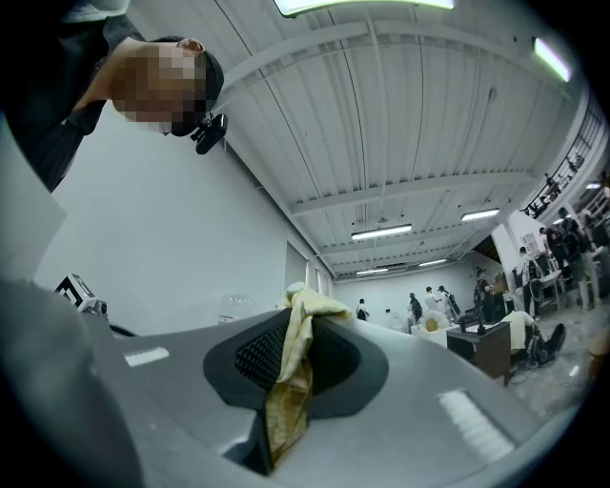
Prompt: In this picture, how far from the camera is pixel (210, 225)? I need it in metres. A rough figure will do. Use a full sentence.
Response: The distance between the lens and pixel (210, 225) is 1.1 m.

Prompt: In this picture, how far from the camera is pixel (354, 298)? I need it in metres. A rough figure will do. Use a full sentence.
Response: The distance between the lens and pixel (354, 298) is 4.6 m.

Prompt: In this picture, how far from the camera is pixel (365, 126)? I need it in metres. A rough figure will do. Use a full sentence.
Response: The distance between the lens and pixel (365, 126) is 1.2 m.

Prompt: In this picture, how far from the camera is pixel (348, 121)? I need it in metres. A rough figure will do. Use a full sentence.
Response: The distance between the lens and pixel (348, 121) is 1.2 m.

